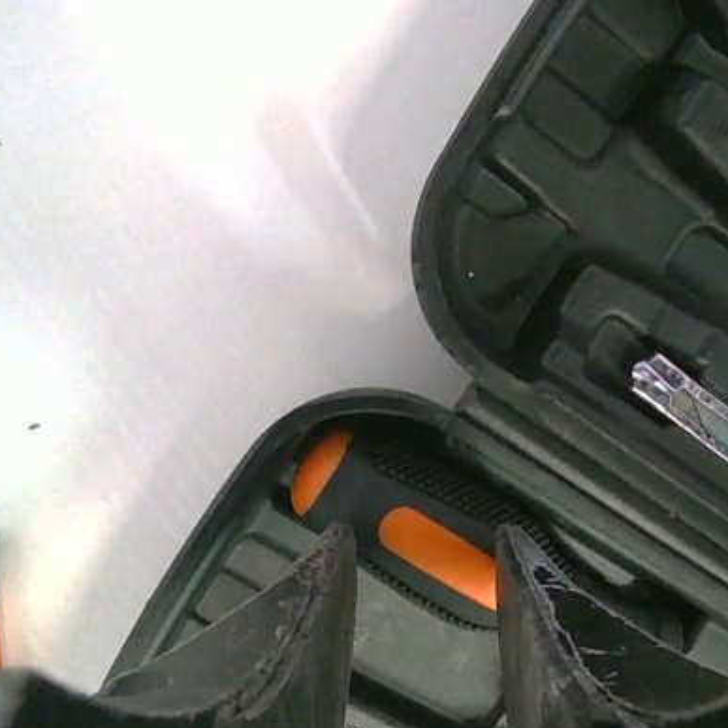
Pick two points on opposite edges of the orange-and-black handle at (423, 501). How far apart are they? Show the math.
Physical size ≈ 2.6 cm
Opposite edges: (380, 567), (447, 466)
Size in the image = √((447 − 380)² + (567 − 466)²) = 121 px
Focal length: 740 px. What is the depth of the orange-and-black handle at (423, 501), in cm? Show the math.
Distance from the camera = focal length × physical size / size in the image = 740 × 2.6 / 121 = 15.9 cm
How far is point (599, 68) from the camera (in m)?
0.156
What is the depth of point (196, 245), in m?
0.162
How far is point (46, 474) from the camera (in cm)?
17.1
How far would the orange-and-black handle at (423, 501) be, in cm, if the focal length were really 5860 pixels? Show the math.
Distance from the camera = focal length × physical size / size in the image = 5860 × 2.6 / 121 = 125.9 cm
